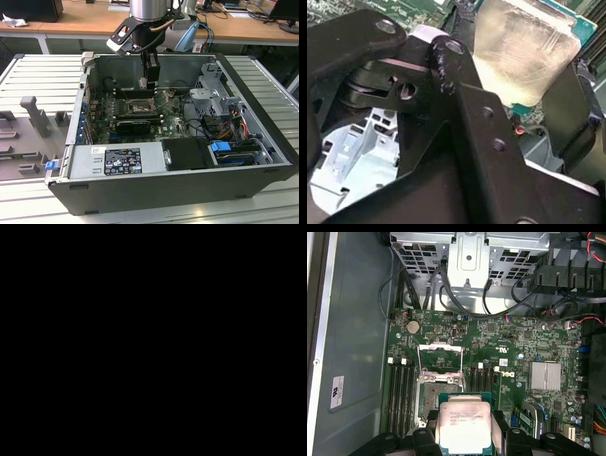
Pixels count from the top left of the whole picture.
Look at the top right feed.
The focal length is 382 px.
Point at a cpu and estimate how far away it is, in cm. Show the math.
Pixel: (523, 43)
Edges: (475, 21), (561, 71)
Apparent size = √((561 − 475)² + (71 − 21)²) = 99 px
Actual size ≈ 4.0 cm
Depth = focal length × actual size / apparent size = 382 × 4.0 / 99 = 15.4 cm
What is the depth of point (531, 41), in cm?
14.3
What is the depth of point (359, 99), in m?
0.097
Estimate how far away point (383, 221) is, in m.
0.060
